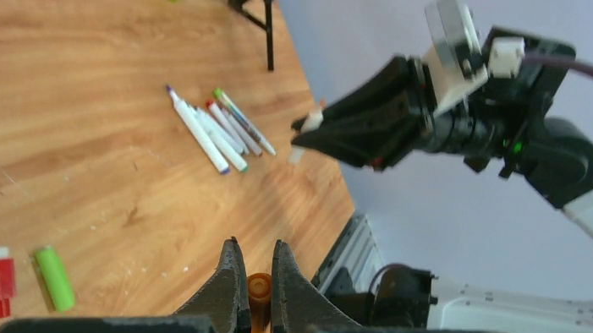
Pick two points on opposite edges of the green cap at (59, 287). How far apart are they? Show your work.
Real size: about 4.3 cm
Edge pixels: (43, 248), (68, 309)
Size in the image = sqrt((68 - 43)^2 + (309 - 248)^2) = 66 px
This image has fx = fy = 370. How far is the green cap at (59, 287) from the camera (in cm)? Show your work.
Distance = focal length * real size / size in the image = 370 * 4.3 / 66 = 24.1 cm
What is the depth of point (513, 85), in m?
0.32
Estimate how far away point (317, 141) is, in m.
0.36
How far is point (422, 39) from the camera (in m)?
0.65
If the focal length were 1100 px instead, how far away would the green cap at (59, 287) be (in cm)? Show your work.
Distance = focal length * real size / size in the image = 1100 * 4.3 / 66 = 71.7 cm
